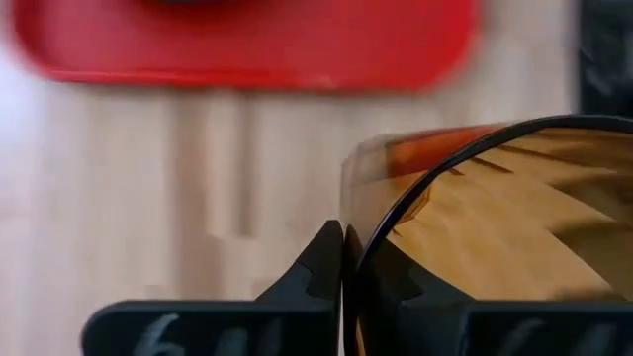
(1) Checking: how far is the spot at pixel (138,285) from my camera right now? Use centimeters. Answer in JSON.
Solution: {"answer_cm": 31.1}
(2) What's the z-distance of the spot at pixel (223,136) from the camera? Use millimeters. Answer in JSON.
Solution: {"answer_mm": 319}
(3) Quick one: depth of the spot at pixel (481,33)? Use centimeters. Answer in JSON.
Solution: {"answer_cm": 32.4}
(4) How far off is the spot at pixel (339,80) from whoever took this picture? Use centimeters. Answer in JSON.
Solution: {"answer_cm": 32.1}
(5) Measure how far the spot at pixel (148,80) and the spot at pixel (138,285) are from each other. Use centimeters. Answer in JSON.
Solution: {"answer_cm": 20.1}
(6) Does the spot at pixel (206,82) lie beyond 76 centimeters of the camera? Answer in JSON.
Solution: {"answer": false}
